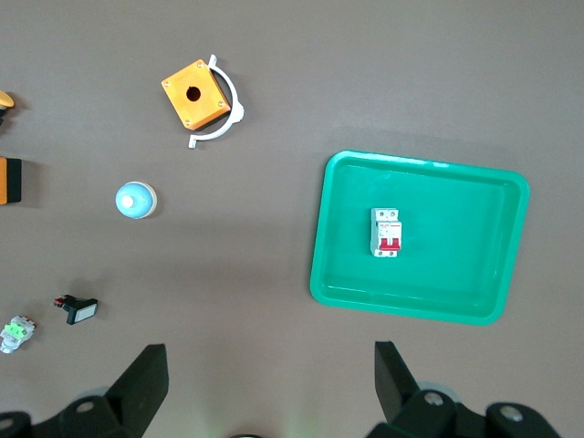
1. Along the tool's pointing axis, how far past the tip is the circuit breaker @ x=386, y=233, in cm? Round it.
38 centimeters
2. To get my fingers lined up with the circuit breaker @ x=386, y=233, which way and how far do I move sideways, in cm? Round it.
16 centimeters right
